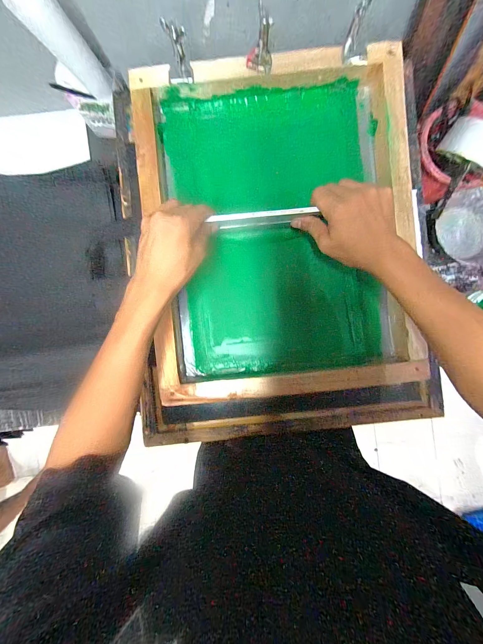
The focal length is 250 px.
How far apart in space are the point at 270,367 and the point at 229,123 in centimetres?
40.5

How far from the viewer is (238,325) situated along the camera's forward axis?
1.363 feet

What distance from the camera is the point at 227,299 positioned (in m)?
0.41

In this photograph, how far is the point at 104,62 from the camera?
1.448ft

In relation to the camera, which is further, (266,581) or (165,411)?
(165,411)

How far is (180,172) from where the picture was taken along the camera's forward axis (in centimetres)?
41.1

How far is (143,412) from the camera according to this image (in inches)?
16.45

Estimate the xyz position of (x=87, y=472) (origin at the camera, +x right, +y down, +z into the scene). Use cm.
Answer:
(-15.7, 15.4, 25.5)

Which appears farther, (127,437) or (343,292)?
(343,292)

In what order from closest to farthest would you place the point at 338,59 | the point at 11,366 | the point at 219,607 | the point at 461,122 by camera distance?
the point at 219,607 < the point at 338,59 < the point at 461,122 < the point at 11,366

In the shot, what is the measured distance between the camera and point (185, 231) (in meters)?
0.28

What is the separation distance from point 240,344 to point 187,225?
20.8cm

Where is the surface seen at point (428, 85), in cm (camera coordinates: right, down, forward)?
(34.4, -43.5, 45.8)

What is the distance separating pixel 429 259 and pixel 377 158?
28.8 centimetres

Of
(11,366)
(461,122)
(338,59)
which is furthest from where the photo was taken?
(11,366)

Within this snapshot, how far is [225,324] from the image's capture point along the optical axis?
0.41m

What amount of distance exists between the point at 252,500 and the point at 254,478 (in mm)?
28

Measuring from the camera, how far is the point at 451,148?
42.5 cm

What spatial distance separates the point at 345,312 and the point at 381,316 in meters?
0.06

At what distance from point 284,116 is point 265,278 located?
0.27 meters

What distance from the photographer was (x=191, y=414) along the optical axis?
42.1 centimetres

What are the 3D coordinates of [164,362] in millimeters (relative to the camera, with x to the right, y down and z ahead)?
(-117, 62, 378)

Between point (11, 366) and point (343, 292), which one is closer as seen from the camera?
point (343, 292)
